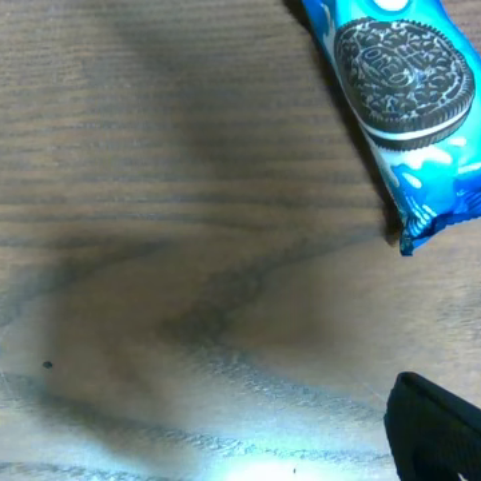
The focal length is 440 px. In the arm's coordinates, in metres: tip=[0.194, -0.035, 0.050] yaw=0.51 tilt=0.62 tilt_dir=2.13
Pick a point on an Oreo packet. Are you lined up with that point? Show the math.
Oreo packet: at (464, 154)
Going straight down, the gripper lands at: (187, 362)
Gap right in the picture ~ 0.082 m
Gap up in the picture ~ 0.065 m
Picture right, in the arm's axes = (cos(yaw), sin(yaw)) = (cos(0.51), sin(0.51)) = (0.873, 0.488)
Picture up, in the arm's axes = (-sin(yaw), cos(yaw)) = (-0.488, 0.873)
Move = gap right * picture right + gap up * picture up = 0.082 * (0.873, 0.488) + 0.065 * (-0.488, 0.873) = (0.040, 0.097) m
Goal = tip + move = (0.194, -0.035) + (0.040, 0.097) = (0.234, 0.062) m
Distance to move = sqrt(0.040**2 + 0.097**2) = 0.105 m
Lined up (within 0.02 m)? 0.105 >= 0.02, so no
